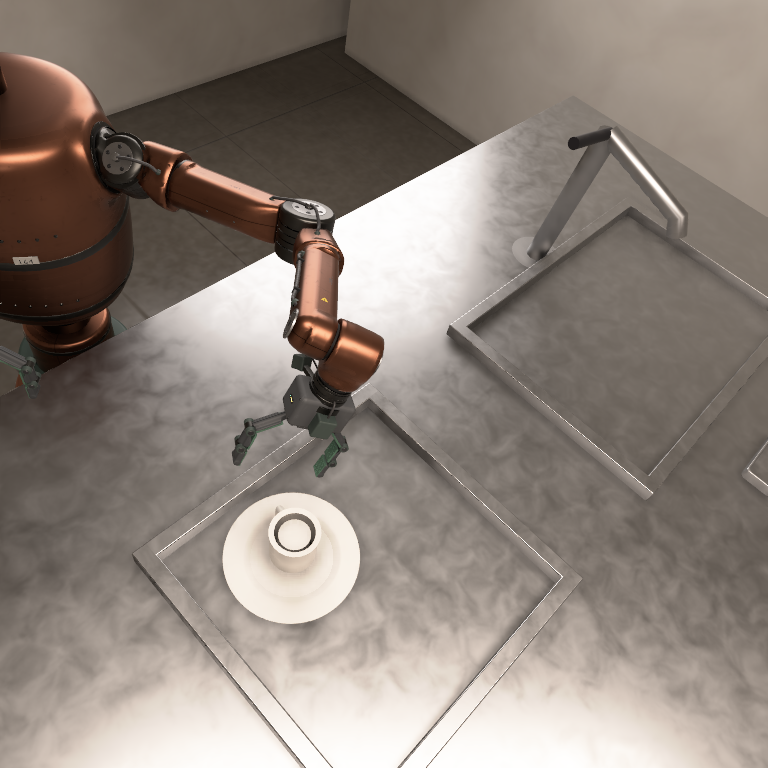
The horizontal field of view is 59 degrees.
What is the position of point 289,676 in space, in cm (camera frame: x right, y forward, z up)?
(-16.4, 116.8, -50.8)

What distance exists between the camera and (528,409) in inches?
62.81

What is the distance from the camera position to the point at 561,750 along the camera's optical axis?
3.835ft

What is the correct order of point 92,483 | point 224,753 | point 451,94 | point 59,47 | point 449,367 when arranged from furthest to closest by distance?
point 451,94 → point 59,47 → point 449,367 → point 92,483 → point 224,753

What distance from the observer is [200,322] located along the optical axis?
158.9cm

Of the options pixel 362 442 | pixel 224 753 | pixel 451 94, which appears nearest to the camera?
pixel 224 753

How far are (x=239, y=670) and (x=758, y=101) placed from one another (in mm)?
2825

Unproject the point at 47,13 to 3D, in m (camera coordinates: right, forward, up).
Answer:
(-1.439, 2.875, 1.584)

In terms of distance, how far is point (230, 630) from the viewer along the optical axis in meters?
1.20

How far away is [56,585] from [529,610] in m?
0.88

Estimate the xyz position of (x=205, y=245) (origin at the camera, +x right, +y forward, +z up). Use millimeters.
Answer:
(-792, 2986, 615)

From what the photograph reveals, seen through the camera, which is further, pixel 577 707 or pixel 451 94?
pixel 451 94

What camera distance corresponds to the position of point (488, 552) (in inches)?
53.71

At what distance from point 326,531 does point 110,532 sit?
1.331ft

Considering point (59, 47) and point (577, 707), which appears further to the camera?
point (59, 47)

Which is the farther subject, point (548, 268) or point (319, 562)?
point (548, 268)

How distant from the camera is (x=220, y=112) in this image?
3.57m

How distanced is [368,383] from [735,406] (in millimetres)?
949

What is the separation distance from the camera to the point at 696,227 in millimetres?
2131

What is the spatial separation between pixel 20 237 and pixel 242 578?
29.94 inches

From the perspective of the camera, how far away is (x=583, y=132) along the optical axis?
7.711 ft

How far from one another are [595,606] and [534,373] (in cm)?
57.4

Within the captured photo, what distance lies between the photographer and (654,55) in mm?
2865
